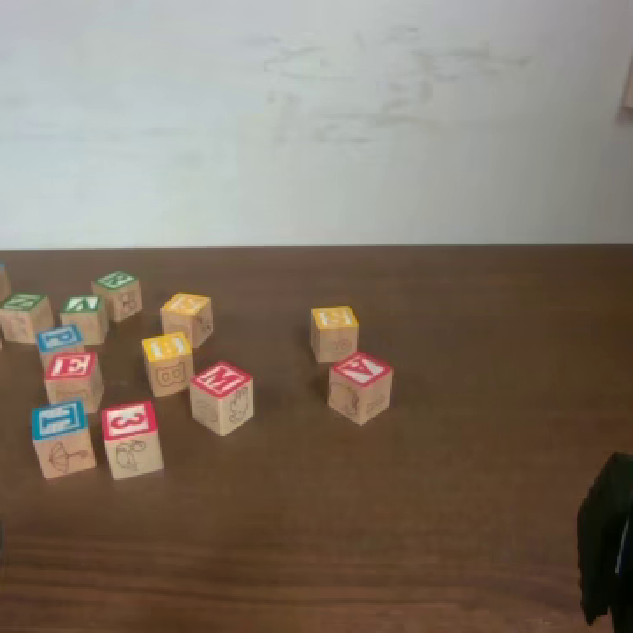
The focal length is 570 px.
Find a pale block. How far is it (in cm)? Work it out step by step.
Position in the image: (222, 401)
Endpoints: (219, 363), (224, 435)
Size in pixels = sqrt((224 - 219)^2 + (435 - 363)^2) = 72 px
Physical size ≈ 4.6 cm
Distance = focal length * physical size / size in pixels = 570 * 4.6 / 72 = 36.4 cm
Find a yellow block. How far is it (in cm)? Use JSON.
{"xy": [167, 345], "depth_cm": 40.2}
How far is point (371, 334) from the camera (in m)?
0.465
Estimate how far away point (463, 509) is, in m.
0.308
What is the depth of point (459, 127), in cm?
56.1
